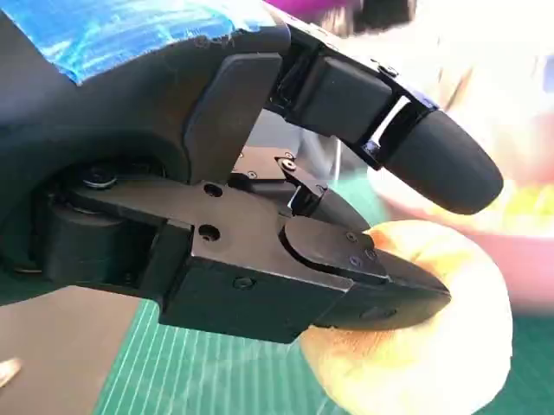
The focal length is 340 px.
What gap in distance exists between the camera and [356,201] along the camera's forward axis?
41.6cm

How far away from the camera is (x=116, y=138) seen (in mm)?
57

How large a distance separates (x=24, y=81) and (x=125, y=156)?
18mm

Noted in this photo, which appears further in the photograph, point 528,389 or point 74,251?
point 528,389

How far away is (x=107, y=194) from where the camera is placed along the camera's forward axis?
0.057m

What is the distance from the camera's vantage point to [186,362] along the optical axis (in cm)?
25.4

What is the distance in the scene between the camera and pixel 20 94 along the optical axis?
47 millimetres

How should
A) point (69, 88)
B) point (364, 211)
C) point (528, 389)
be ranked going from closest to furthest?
point (69, 88) → point (528, 389) → point (364, 211)

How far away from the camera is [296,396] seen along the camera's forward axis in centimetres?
21.1

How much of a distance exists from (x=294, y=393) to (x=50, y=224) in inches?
7.88

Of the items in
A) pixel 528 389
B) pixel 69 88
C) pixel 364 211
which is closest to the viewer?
pixel 69 88

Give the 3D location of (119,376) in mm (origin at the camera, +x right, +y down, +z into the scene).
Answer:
(-118, 126, 254)

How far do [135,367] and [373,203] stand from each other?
294mm

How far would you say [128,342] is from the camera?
0.932 feet

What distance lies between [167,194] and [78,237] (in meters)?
0.017

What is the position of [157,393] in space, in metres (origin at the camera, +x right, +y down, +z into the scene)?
(-0.083, 0.128, 0.234)

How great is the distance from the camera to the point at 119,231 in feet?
0.194

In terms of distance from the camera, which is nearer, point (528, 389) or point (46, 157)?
point (46, 157)

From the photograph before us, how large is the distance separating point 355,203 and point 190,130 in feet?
1.196

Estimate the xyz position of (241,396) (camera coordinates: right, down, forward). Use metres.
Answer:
(-0.022, 0.121, 0.218)

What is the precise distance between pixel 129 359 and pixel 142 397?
43 mm

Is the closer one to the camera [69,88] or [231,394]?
[69,88]

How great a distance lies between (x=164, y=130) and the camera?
0.062 metres
